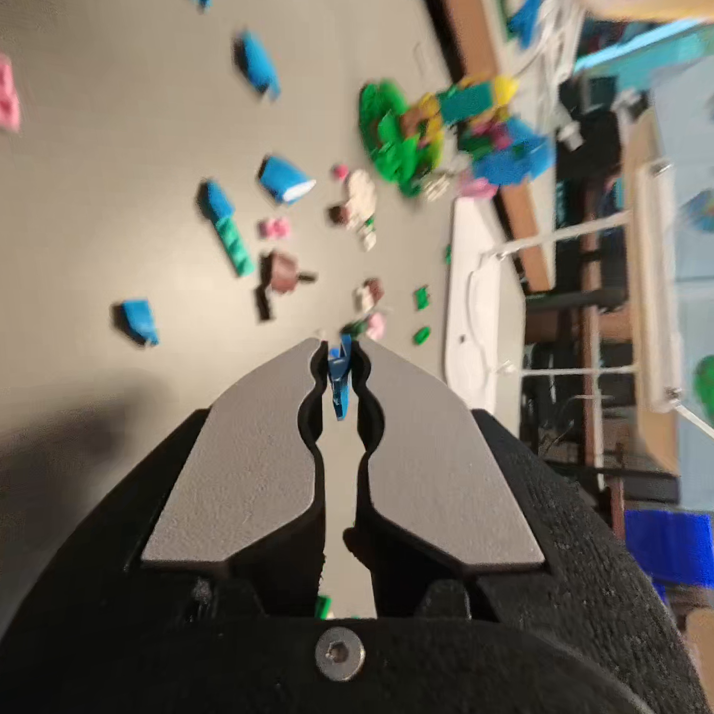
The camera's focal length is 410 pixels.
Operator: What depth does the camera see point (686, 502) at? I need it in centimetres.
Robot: About 34.7 cm.
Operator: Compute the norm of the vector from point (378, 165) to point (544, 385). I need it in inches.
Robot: About 105.6 in.
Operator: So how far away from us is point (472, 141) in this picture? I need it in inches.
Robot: About 10.7 in.
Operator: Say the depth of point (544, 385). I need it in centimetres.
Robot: About 267.0 cm.
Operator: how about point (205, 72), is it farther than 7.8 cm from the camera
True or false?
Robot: True.
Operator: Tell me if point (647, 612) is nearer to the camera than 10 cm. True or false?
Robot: True.
